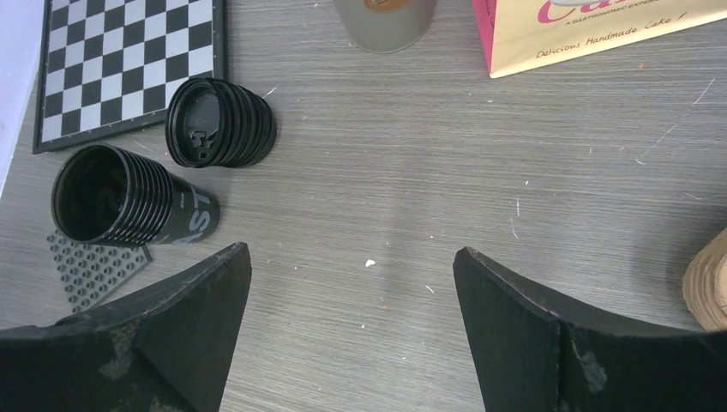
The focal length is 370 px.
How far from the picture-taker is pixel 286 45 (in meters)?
0.455

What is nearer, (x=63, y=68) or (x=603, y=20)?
(x=603, y=20)

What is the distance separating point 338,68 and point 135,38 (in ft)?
0.980

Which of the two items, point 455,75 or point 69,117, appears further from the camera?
point 69,117

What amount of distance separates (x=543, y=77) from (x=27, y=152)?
714 mm

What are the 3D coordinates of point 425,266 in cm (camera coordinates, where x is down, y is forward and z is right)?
(5.5, 36.4, 6.5)

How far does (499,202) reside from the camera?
35.5cm

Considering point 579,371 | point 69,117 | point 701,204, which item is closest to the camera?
point 579,371

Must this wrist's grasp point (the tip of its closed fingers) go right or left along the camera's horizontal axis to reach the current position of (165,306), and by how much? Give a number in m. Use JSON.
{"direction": "left", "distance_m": 0.042}

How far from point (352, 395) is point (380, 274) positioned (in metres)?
0.121

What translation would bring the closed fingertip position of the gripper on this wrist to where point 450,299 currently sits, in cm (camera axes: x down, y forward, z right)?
(6.6, 20.3, 9.0)

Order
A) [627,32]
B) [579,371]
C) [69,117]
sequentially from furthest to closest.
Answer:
1. [69,117]
2. [627,32]
3. [579,371]

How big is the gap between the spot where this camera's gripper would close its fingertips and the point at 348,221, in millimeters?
245

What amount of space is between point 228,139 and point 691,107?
1.399 ft

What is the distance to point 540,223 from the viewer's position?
1.121ft

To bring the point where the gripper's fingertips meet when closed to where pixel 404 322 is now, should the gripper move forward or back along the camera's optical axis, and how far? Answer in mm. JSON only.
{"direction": "forward", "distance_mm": 211}

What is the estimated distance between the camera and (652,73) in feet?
1.103

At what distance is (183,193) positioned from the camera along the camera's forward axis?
0.364 metres

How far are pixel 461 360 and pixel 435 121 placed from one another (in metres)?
0.236

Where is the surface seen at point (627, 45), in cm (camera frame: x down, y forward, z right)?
(-15.6, 34.6, 25.3)

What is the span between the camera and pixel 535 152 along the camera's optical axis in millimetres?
354

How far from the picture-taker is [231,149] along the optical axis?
37.6 cm

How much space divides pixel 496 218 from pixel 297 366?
251 mm

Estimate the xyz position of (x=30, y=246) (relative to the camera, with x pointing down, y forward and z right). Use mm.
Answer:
(51, 521, -467)

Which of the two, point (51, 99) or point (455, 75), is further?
point (51, 99)

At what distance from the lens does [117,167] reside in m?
0.358

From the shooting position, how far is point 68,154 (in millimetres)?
531
